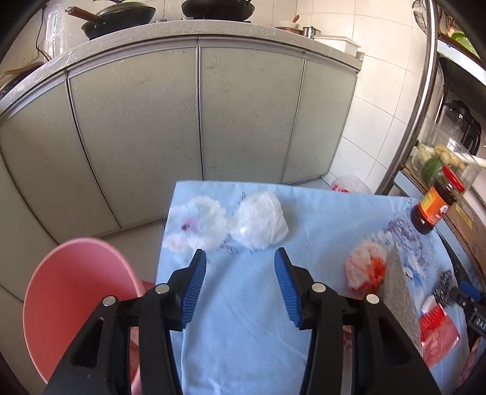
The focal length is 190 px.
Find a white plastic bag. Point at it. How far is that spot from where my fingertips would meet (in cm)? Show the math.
Where the fingertips would meet: pixel (241, 255), depth ≈ 13.1 cm
White plastic bag: pixel (258, 225), depth ≈ 18.7 cm
Forward = object depth - fingertip depth = 18.7 - 13.1 = 5.6 cm
Right of the fingertips ≈ 1.7 cm
Down from the fingertips ≈ -1.5 cm
Straight-line distance = √(forward² + right² + down²) = √(5.6² + 1.7² + (-1.5)²) = 6.0 cm
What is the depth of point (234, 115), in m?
0.593
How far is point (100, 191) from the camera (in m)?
0.538
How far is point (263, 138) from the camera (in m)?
0.715
